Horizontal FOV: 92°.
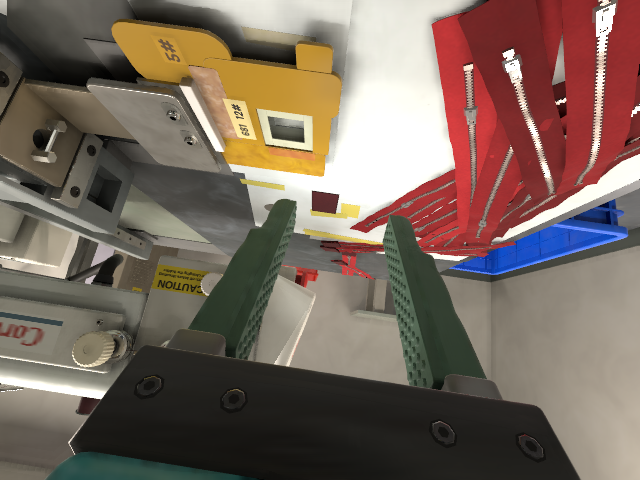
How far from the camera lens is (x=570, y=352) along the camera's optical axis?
96.35 inches

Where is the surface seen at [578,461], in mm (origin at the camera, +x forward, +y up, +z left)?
(2241, -1609, -1878)

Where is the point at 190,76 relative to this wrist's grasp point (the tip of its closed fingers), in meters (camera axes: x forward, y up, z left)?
(0.007, 0.082, 0.084)

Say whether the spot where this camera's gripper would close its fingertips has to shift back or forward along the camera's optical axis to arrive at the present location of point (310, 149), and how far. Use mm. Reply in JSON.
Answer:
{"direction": "forward", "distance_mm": 64}

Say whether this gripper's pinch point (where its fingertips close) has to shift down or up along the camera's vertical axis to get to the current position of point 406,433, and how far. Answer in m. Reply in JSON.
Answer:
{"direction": "down", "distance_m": 0.043}

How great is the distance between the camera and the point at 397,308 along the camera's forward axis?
0.382ft

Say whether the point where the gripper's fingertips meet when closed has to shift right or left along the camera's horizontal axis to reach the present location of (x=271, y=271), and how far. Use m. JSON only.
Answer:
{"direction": "left", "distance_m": 0.028}

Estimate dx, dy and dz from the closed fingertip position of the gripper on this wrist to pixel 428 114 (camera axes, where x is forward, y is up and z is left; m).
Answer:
(0.028, 0.069, -0.057)

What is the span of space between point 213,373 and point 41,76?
0.273 m

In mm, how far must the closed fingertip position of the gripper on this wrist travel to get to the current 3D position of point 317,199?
185

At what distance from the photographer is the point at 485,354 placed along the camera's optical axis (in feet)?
11.511

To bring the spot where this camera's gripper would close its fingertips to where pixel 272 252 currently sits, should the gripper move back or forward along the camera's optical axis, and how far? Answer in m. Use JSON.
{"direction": "back", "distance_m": 0.051}

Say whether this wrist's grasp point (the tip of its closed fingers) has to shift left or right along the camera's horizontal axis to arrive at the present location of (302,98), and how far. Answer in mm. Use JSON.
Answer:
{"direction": "left", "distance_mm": 21}

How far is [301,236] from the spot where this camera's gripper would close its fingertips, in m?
0.344

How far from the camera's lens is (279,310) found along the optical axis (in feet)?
1.055

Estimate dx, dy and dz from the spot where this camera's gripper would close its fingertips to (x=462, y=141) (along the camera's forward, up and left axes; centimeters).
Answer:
(4.4, 5.7, -8.6)

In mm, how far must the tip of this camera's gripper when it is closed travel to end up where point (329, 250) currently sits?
384

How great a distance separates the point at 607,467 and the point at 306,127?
120.66 inches

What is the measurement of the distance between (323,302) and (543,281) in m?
2.199

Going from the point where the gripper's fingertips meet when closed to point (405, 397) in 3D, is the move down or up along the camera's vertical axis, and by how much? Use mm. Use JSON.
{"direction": "down", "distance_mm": 40}
